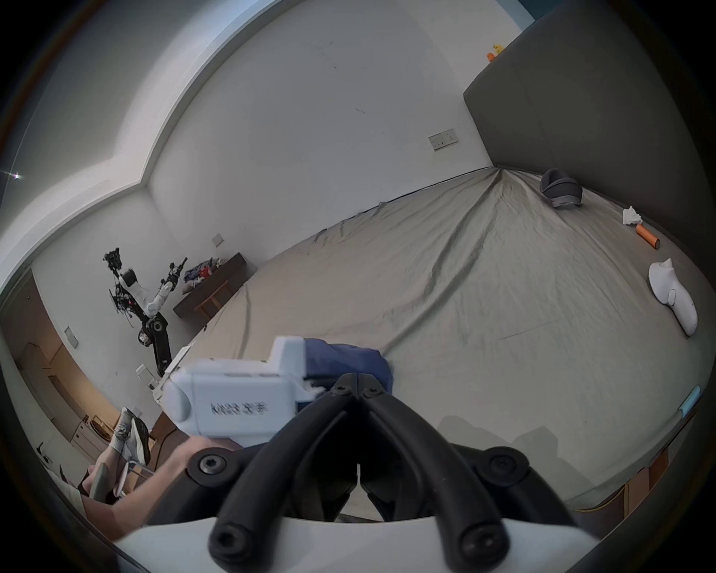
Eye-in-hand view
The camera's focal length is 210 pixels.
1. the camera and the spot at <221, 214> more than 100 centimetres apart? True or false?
true
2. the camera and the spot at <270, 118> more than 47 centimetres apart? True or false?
true
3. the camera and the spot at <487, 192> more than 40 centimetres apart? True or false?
true
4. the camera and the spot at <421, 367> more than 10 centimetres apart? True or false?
true
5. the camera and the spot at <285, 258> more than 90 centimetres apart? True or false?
true
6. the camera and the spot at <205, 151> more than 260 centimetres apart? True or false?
false
